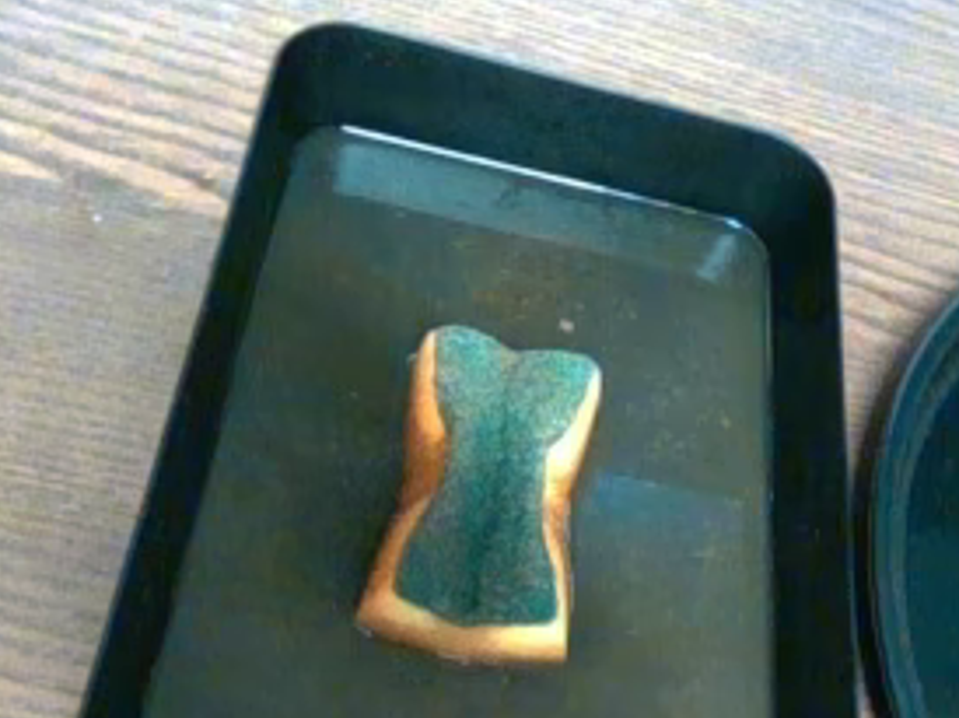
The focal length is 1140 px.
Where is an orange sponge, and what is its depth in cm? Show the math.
Pixel: (484, 502)
Edges: (457, 659), (523, 351)
Span in pixels = sqrt((523 - 457)^2 + (659 - 351)^2) = 315 px
Real span ≈ 8.8 cm
Depth = focal length * real span / span in pixels = 1140 * 8.8 / 315 = 31.8 cm
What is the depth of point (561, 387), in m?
0.32
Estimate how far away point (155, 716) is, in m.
0.28
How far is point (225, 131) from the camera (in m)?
0.38
